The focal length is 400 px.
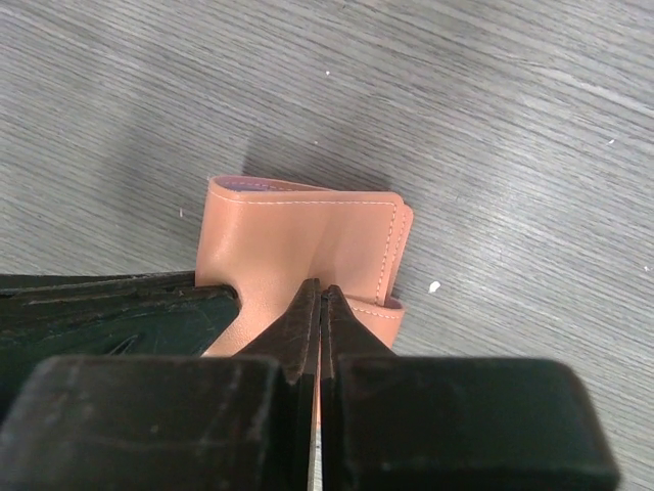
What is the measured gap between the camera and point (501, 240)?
159 millimetres

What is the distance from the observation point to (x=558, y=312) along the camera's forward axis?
166 mm

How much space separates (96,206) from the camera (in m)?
0.179

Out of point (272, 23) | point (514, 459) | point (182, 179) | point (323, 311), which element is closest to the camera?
point (514, 459)

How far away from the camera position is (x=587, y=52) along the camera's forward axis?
0.444 ft

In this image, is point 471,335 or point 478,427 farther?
point 471,335

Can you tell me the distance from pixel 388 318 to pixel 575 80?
0.110 m

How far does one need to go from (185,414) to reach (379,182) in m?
0.136

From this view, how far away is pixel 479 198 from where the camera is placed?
0.156m

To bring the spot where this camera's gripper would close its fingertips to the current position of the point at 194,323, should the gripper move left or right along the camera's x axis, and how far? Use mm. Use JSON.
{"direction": "left", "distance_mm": 43}

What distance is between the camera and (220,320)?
0.143 meters

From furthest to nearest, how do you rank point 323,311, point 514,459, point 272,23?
point 272,23
point 323,311
point 514,459

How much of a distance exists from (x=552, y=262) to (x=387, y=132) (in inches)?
3.30

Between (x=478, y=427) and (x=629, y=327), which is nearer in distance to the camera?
(x=478, y=427)

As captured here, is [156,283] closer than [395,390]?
No

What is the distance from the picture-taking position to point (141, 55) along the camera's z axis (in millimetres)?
155

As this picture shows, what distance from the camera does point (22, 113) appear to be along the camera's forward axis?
0.556ft

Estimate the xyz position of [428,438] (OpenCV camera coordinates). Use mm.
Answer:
(8, 15, 31)

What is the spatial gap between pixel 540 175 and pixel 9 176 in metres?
0.227

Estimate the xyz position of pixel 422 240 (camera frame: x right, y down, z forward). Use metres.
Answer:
(0.038, -0.002, 0.164)

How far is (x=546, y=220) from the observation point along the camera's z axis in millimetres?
155

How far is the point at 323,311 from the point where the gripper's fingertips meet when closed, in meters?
0.034

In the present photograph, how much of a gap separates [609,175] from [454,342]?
0.089m

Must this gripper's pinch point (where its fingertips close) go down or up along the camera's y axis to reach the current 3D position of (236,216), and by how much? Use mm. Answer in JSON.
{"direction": "up", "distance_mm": 27}

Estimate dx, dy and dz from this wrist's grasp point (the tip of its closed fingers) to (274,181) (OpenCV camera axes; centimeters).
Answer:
(-1.8, -4.2, 0.3)

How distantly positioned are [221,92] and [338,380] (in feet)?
0.470

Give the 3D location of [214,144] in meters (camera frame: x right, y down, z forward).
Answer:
(-0.047, -0.041, 0.163)
